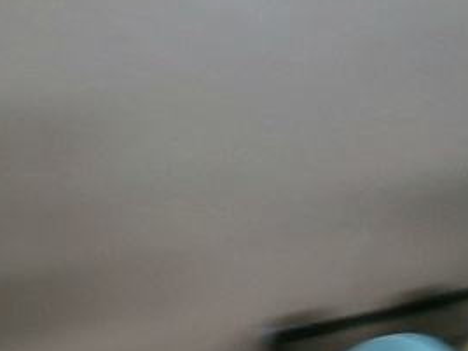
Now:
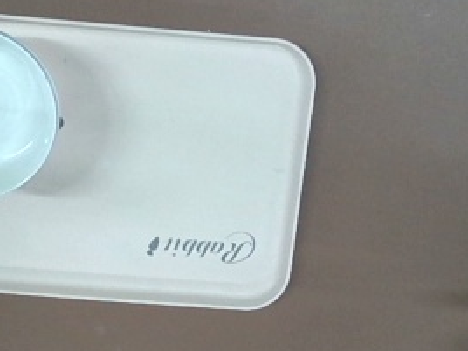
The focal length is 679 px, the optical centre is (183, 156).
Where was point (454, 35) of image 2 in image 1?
[13, 183]
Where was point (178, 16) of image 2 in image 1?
out of view
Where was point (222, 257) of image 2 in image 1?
out of view
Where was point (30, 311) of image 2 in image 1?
out of view
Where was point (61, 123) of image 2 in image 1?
out of view
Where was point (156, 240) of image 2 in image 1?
out of view
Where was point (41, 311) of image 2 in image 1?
out of view
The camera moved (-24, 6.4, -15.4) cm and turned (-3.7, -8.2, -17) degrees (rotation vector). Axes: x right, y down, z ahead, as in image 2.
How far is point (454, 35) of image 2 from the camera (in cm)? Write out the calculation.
Match in image 1: (13, 183)
Lens distortion: small
Without the rotation = (13, 183) rotated by (3.7, 8.2, 17) degrees = (118, 104)
Shift in x = 118 - 454 = -336 px
Pixels from centre = 118 - 183 = -65 px
Depth = (focal length * move right - pixels from centre * move ahead) / shift = (679 * (-24) - (-65) * (-15.4)) / (-336) = (-16296 - 1001) / (-336) = -17297 / (-336) = 51.5 cm
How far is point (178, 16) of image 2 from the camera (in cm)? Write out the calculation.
Match in image 1: out of view, so can't triangulate
Depth ~ 50.2 cm
